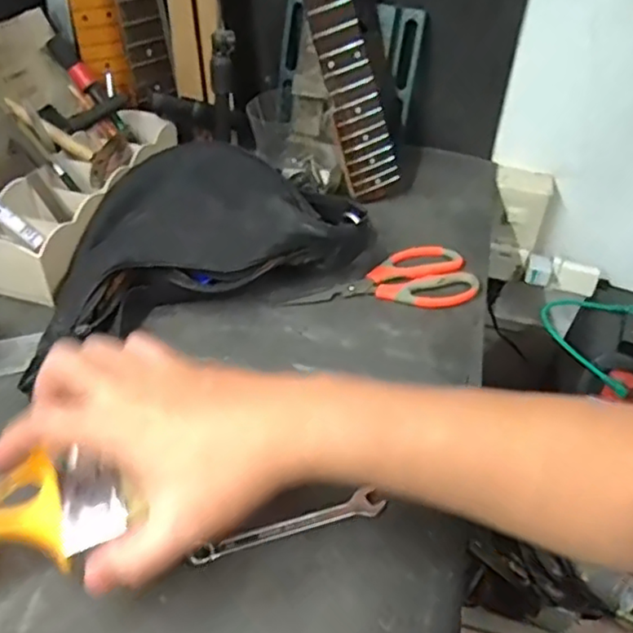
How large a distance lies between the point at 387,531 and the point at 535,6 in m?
0.608

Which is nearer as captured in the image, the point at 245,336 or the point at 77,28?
the point at 245,336

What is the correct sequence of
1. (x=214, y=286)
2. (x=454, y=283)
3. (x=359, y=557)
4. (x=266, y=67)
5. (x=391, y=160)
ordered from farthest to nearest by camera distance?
(x=266, y=67) > (x=391, y=160) > (x=454, y=283) > (x=214, y=286) > (x=359, y=557)

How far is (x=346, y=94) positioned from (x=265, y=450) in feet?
1.528

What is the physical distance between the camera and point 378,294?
0.620m

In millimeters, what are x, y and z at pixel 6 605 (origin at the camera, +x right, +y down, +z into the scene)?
(-184, 172, 383)

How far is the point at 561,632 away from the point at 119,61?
85.2cm

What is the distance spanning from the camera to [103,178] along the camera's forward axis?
0.650 metres

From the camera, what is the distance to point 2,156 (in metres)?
0.622

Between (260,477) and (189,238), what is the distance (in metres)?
0.301

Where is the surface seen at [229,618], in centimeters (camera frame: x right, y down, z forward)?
(-5.2, 18.1, 38.7)

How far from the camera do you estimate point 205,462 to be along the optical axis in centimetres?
34.4

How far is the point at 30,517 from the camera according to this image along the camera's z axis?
0.361 m

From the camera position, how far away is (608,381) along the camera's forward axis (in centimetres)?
73.5

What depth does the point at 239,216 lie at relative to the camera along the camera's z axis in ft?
1.939

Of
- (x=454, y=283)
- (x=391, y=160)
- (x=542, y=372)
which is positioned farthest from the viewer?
(x=542, y=372)

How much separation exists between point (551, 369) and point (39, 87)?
78.9 cm

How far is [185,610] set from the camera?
0.388 meters

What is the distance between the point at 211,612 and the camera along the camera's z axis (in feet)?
1.277

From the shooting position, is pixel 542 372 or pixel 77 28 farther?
pixel 542 372

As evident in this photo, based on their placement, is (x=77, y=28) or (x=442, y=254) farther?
(x=77, y=28)

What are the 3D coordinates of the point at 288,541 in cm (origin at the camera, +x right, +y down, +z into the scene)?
(-1.8, 14.8, 42.4)

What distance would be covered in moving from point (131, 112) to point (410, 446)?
0.570 m
